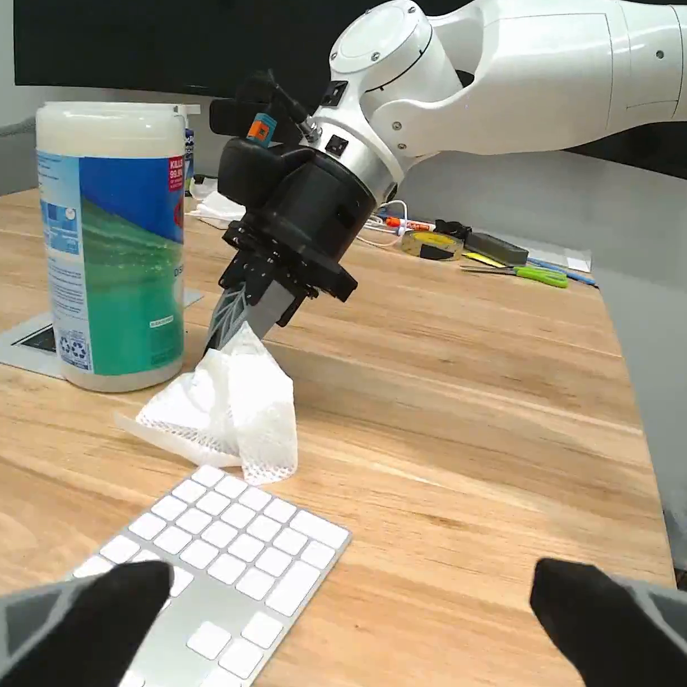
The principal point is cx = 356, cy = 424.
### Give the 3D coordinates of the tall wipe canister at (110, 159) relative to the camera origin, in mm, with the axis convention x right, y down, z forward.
-165, -176, 344

